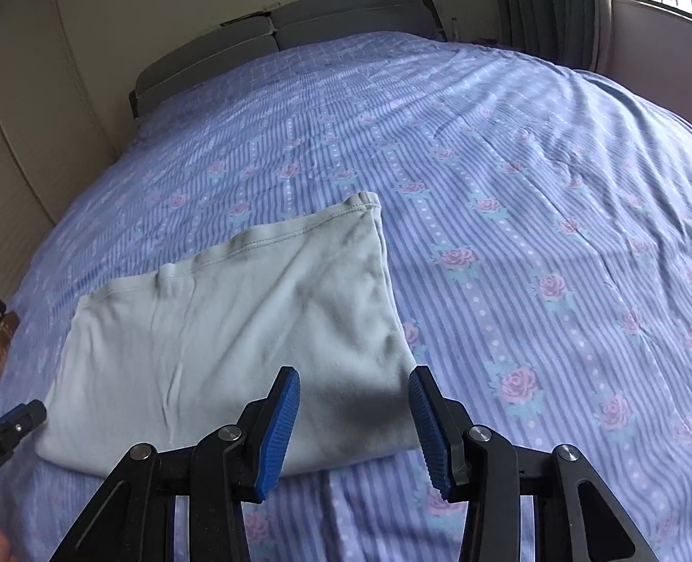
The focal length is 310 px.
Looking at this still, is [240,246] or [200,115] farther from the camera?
[200,115]

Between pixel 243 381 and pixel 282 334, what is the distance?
0.117ft

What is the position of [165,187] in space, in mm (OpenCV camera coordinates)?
(-255, -134, 376)

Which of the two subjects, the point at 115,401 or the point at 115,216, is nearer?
the point at 115,401

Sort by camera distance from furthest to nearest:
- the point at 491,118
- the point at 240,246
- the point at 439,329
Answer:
the point at 491,118 → the point at 240,246 → the point at 439,329

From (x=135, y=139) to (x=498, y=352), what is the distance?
1637mm

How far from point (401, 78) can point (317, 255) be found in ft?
1.72

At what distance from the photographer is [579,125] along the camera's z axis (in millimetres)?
282

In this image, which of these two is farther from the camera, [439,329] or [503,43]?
[503,43]

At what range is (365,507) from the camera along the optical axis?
4.61 inches

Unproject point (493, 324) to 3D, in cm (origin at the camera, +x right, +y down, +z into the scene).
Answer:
(8.3, 2.4, 16.1)

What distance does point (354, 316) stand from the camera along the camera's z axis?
0.17m

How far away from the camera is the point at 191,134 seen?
0.61 meters

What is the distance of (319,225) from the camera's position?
23.4cm

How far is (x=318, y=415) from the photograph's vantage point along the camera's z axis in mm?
143

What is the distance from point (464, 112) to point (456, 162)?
135mm

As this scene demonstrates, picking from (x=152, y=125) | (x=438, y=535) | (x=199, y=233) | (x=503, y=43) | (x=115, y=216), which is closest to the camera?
(x=438, y=535)

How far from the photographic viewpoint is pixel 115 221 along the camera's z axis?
0.39 metres

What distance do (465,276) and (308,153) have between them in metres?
0.23

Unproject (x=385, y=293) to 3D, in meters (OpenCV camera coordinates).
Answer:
(0.022, 0.007, 0.175)

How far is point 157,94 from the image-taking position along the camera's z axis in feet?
4.30

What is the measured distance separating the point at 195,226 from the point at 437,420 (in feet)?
0.96

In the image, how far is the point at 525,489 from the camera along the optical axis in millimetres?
58
